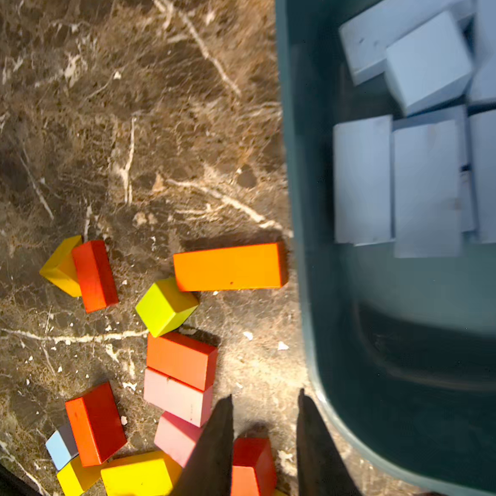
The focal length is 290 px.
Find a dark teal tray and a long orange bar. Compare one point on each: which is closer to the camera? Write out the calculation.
Dark teal tray: pixel (489, 363), depth ≈ 15.9 cm
Long orange bar: pixel (242, 268), depth ≈ 20.5 cm
Compare the depths: 15.9 < 20.5
Closer: dark teal tray
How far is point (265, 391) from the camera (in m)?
0.22
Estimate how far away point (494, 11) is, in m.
0.14
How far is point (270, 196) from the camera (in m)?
0.21
